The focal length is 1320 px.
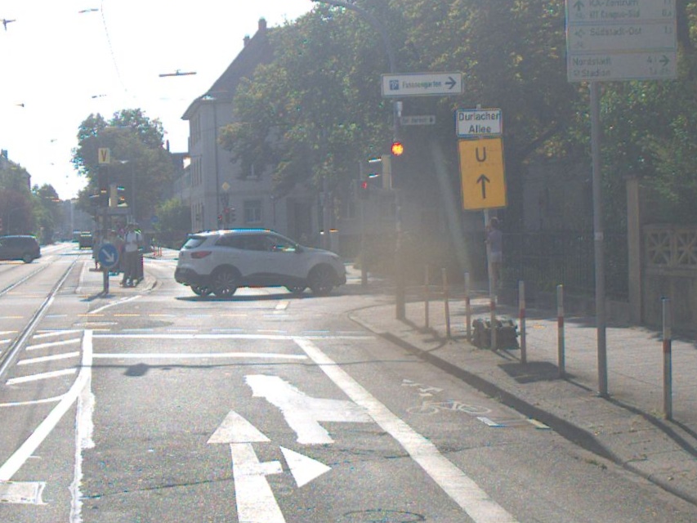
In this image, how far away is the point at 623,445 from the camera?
10013 mm

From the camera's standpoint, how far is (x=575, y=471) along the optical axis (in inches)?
357

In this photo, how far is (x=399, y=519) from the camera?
7.56m

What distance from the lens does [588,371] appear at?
14015mm

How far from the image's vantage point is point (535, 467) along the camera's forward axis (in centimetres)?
932

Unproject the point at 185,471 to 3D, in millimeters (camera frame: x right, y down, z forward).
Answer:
(-1108, 1353, 8897)

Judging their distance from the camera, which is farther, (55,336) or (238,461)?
(55,336)

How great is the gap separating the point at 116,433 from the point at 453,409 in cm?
331

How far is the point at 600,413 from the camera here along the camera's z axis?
36.6 ft

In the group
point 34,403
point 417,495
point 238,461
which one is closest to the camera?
point 417,495

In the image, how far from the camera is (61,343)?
61.1ft

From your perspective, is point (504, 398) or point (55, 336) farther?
point (55, 336)

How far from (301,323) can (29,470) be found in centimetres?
1485

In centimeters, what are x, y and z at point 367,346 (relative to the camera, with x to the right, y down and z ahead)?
(26, 114, 1864)

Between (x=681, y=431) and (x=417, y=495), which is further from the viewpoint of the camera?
(x=681, y=431)

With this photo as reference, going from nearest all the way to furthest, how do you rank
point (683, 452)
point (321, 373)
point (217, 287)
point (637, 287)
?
1. point (683, 452)
2. point (321, 373)
3. point (637, 287)
4. point (217, 287)

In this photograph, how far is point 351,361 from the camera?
16.8 m

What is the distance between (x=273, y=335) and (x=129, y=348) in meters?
3.07

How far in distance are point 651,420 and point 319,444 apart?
8.75 feet

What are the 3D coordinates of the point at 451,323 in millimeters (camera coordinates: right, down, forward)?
(1687, 972, 21972)

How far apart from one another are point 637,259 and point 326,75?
94.9 ft

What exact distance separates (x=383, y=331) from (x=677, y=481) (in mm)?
12719

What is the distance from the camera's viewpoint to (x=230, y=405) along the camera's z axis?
40.0ft
